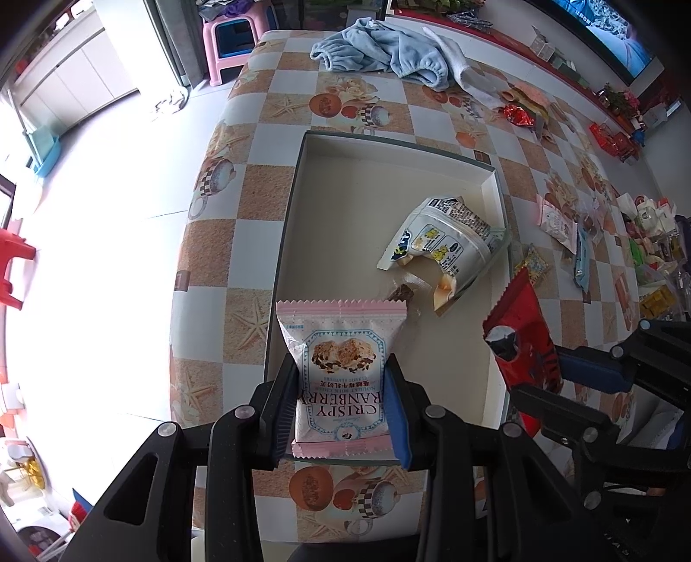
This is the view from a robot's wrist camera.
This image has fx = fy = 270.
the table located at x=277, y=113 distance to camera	260mm.
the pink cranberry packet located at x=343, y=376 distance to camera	107mm.
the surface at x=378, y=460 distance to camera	177mm.
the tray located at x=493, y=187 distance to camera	233mm.
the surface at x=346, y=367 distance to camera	108mm.
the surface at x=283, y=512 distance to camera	186mm.
